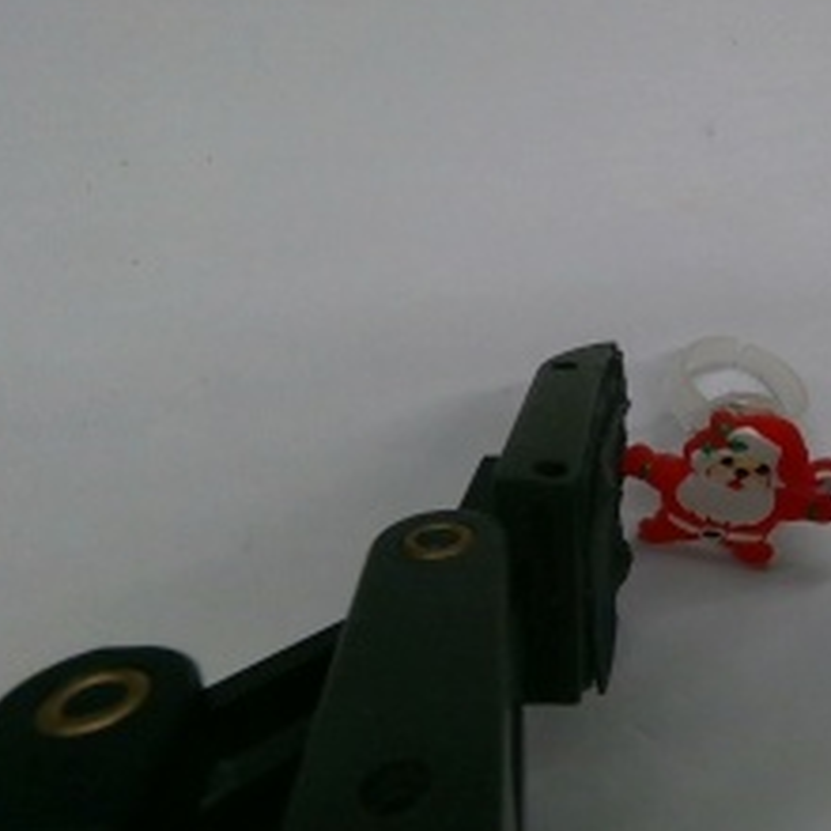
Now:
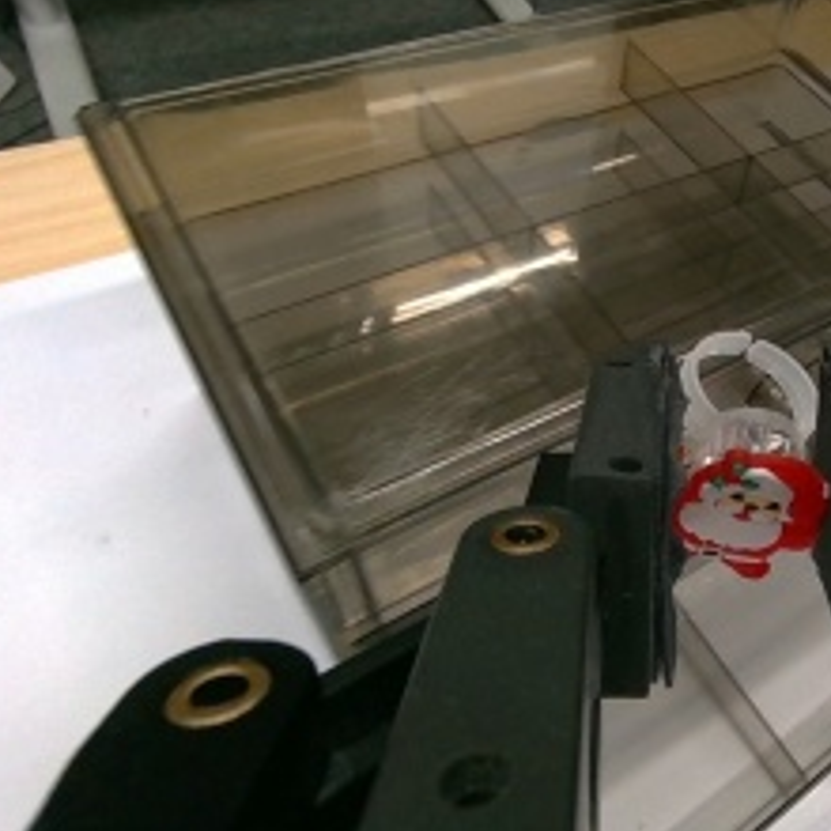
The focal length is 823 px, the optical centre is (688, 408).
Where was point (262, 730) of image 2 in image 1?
on the gripper
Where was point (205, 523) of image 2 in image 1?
out of view
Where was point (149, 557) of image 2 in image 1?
out of view
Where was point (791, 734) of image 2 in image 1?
out of view
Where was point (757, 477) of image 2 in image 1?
moved
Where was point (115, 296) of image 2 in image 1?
out of view
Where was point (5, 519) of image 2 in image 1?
out of view
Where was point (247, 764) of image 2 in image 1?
on the gripper
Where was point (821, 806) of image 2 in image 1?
out of view
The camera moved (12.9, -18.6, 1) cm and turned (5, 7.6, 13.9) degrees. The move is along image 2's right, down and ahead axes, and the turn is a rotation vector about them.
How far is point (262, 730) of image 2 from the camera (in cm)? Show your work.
In image 1: it moves with the camera, so can't triangulate
Depth by eye ≈ 5.4 cm
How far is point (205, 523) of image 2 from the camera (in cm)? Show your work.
In image 1: out of view, so can't triangulate
Depth by eye ≈ 23.6 cm
